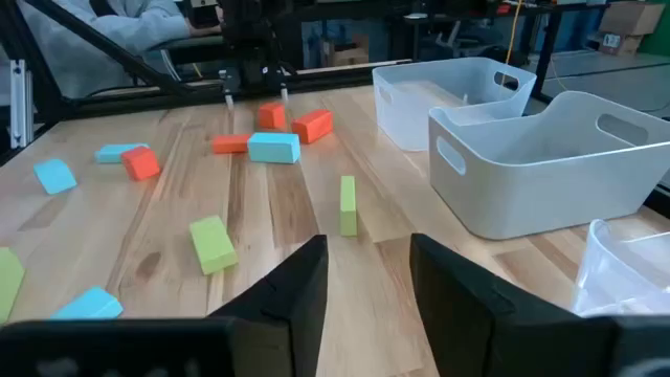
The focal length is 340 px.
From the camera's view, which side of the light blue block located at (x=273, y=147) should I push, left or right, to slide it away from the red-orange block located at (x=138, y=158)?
Left.
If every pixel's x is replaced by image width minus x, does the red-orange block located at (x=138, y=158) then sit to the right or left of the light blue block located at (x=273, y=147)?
Right.
